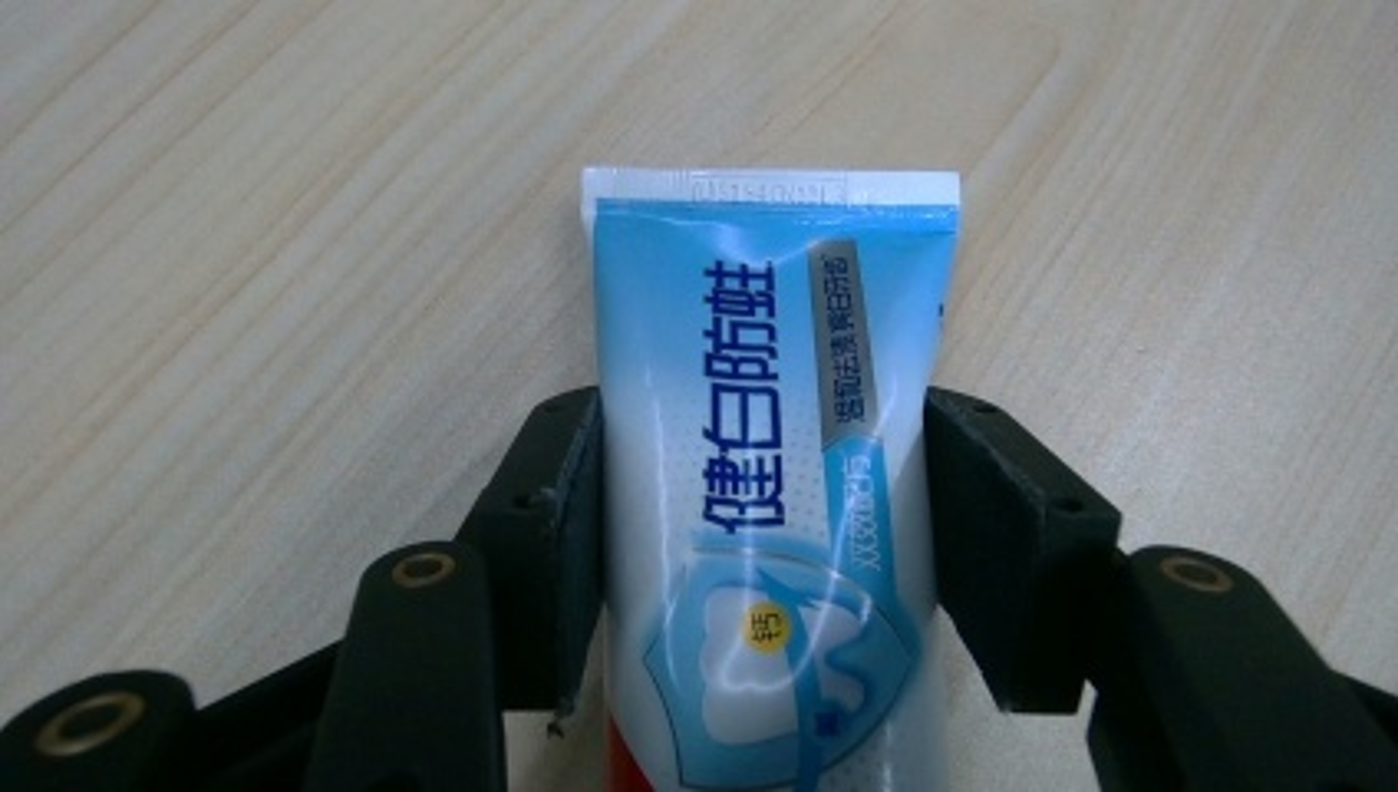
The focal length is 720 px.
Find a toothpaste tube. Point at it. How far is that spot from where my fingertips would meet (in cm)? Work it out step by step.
Where the fingertips would meet: pixel (760, 443), depth ≈ 11.4 cm
Toothpaste tube: pixel (773, 272), depth ≈ 9.0 cm
Forward = object depth - fingertip depth = 9.0 - 11.4 = -2.4 cm
Right of the fingertips ≈ 0.0 cm
Down from the fingertips ≈ -2.3 cm
Distance = sqrt(forward^2 + right^2 + down^2) = sqrt((-2.4)^2 + 0.0^2 + (-2.3)^2) = 3.3 cm
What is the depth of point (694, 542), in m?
0.081
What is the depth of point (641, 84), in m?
0.129
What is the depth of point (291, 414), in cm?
11.5
